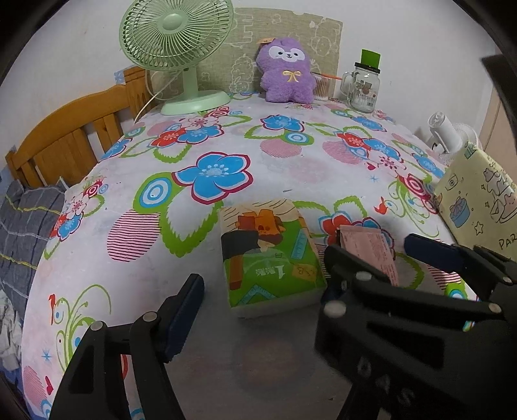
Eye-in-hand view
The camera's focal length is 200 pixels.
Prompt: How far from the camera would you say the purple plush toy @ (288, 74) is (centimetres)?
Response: 36.1 centimetres

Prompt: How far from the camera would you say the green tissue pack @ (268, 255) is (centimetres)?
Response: 11.2 centimetres

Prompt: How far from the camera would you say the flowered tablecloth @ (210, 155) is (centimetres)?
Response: 22.8 centimetres

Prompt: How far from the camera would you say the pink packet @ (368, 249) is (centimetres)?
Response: 13.0 centimetres

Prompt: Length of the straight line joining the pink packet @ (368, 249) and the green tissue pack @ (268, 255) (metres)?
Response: 0.077 metres

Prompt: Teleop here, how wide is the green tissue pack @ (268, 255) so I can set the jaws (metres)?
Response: 0.056 metres

